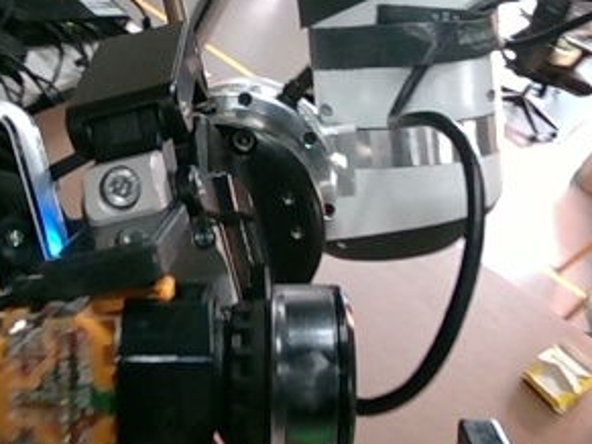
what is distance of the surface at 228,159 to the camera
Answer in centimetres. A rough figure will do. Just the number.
32
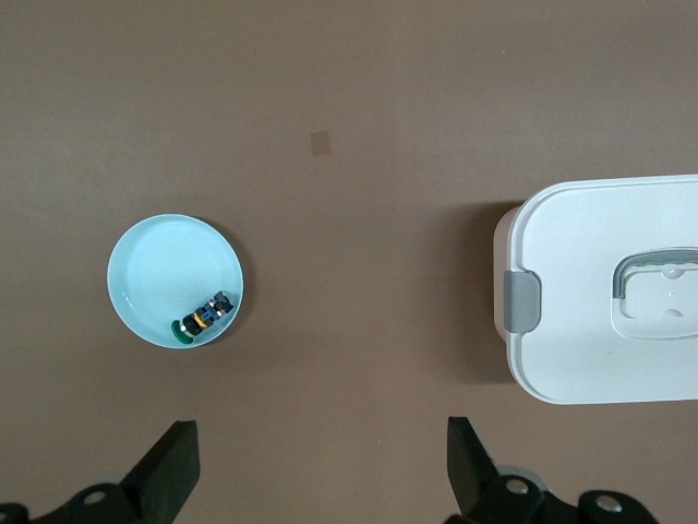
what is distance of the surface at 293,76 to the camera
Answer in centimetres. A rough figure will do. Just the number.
55
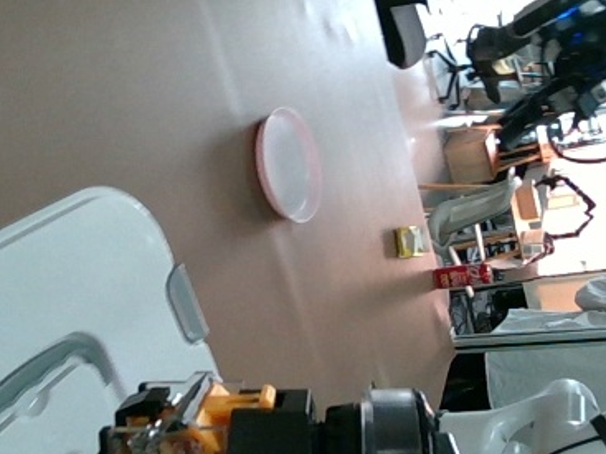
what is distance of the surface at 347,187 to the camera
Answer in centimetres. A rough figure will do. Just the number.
128
